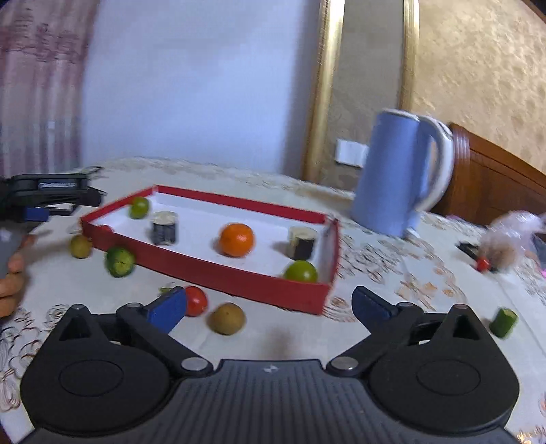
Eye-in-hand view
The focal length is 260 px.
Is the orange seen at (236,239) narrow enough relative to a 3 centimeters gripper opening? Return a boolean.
false

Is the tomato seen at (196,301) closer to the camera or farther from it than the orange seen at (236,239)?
closer

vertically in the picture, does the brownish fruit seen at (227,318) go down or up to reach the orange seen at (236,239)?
up

